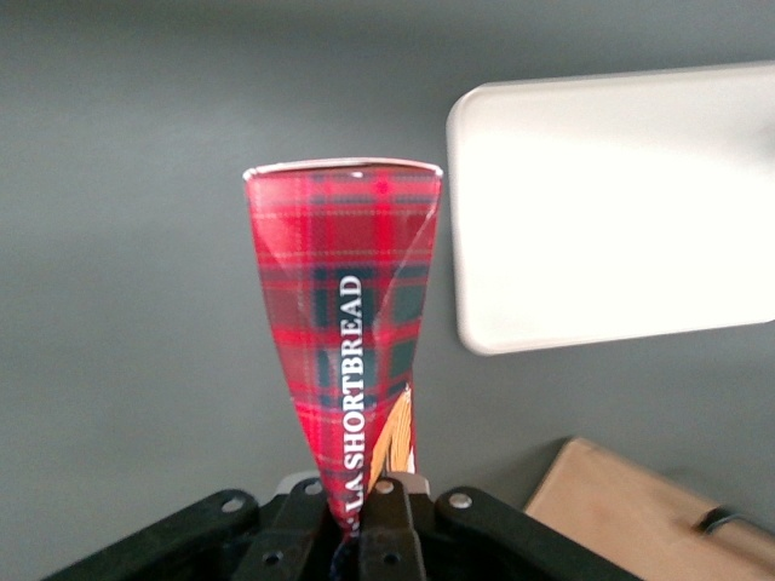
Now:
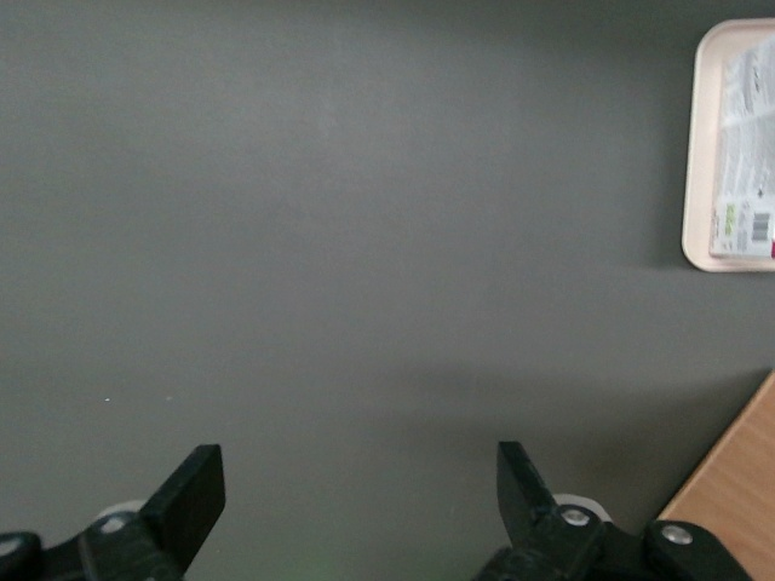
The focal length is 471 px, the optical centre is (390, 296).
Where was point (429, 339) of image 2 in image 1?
[209, 451]
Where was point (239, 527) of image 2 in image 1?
out of view
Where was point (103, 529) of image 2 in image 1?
on the gripper
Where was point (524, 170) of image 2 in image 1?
hidden
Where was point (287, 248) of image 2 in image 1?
[21, 374]
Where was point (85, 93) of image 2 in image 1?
out of view
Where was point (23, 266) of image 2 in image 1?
out of view
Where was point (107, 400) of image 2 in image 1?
out of view
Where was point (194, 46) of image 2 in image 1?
out of view
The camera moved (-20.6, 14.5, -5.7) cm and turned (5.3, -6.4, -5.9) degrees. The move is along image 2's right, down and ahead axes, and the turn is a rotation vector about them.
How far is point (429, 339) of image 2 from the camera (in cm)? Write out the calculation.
In image 1: (209, 451)
Lens distortion: small
With the camera's turn undone = (209, 451) rotated by (-5.3, 6.4, 5.9) degrees = (245, 477)
Parallax in x = 245 − 429 = -184 px
Pixels from centre = 245 − 390 = -145 px
Depth = (focal length × move right − pixels from centre × move ahead) ÷ parallax = (471 × (-20.6) − (-145) × (-5.7)) ÷ (-184) = (-9702.6 − 826.5) ÷ (-184) = -10529.1 ÷ (-184) = 57.2 cm
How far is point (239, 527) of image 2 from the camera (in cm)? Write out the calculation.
In image 1: out of view, so can't triangulate
Depth ≈ 61.9 cm
